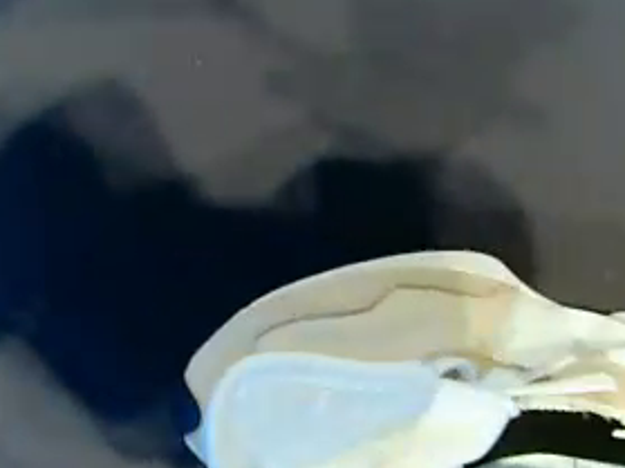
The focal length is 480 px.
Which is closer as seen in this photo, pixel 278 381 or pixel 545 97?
pixel 278 381

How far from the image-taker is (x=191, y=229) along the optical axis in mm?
207

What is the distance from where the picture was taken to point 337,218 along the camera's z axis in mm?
209

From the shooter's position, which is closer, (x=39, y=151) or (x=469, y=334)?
(x=469, y=334)

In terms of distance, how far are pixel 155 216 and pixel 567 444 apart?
8.55 inches

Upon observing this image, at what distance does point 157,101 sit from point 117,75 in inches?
1.04

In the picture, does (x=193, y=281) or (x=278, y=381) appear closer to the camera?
(x=278, y=381)

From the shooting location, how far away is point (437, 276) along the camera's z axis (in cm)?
19.1

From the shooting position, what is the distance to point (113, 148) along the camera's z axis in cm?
20.6

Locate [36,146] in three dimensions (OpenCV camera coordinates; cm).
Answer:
(-13.3, -4.9, 20.5)

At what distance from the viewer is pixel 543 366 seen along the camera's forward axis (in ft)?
0.60

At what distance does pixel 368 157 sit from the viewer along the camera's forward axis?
210mm

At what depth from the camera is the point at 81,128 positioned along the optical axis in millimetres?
206

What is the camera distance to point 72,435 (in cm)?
20.4

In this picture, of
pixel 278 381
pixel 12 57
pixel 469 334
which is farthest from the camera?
pixel 12 57

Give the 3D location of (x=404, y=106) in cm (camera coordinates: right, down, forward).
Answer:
(4.2, -5.9, 21.0)

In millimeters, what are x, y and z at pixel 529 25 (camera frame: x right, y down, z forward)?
(114, -113, 213)

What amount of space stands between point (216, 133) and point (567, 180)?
0.17m

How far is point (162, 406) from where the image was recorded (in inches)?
8.12

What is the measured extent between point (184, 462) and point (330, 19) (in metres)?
0.23

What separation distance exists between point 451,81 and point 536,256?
9.1cm

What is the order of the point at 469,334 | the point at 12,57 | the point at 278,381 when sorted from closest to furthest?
the point at 278,381, the point at 469,334, the point at 12,57

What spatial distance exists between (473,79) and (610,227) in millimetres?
102
